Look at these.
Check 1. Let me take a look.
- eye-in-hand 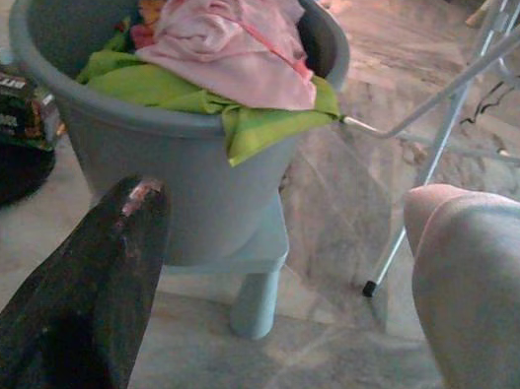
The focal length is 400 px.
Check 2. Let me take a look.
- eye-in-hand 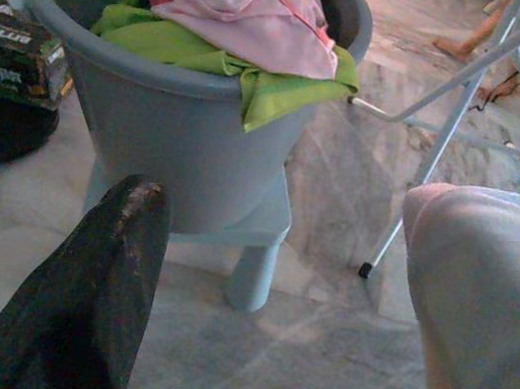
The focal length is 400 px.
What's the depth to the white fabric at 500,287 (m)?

0.069 meters

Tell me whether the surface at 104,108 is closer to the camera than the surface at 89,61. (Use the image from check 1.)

Yes

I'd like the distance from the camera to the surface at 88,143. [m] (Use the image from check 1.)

0.340 meters

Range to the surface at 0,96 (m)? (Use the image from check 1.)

0.868 meters

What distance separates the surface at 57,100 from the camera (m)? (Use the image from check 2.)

0.926 meters

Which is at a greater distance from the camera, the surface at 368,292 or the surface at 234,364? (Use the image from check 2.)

The surface at 368,292

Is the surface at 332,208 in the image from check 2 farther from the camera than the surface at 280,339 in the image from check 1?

Yes

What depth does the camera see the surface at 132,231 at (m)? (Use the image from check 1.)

0.073 meters

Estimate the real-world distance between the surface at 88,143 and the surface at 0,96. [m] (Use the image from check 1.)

0.696 meters

